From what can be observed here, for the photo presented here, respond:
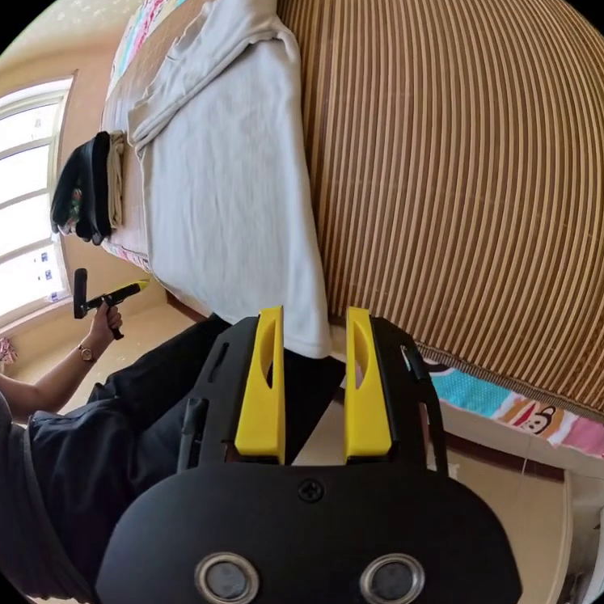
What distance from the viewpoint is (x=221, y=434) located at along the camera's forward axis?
60 millimetres

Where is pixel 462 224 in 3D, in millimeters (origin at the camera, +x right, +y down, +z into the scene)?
(133, -67, 156)

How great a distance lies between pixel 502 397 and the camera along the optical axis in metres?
0.160

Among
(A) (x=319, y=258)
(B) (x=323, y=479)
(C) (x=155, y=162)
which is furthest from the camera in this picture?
(C) (x=155, y=162)

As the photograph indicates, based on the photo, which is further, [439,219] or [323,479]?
[439,219]

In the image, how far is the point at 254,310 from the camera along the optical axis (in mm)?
315

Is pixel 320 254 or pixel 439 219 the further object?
pixel 320 254

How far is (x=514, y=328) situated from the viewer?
0.145 m

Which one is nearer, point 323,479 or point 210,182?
point 323,479

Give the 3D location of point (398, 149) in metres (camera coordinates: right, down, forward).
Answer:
(0.084, -0.137, 0.167)

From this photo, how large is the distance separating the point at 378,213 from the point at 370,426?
0.188m

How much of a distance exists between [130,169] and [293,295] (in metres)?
0.667

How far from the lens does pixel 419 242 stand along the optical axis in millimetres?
181

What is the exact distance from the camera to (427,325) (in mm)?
194

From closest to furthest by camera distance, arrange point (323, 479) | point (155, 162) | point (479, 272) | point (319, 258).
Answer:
point (323, 479), point (479, 272), point (319, 258), point (155, 162)

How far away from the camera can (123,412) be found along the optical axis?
0.340 meters

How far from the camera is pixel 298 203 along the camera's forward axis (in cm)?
22.1

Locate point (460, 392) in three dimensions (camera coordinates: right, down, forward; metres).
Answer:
(0.164, 0.092, 0.187)

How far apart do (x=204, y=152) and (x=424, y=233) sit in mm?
326

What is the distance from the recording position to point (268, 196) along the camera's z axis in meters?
0.250

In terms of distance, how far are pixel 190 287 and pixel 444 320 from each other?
1.340 ft

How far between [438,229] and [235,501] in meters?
0.216

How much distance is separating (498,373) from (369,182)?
0.221m
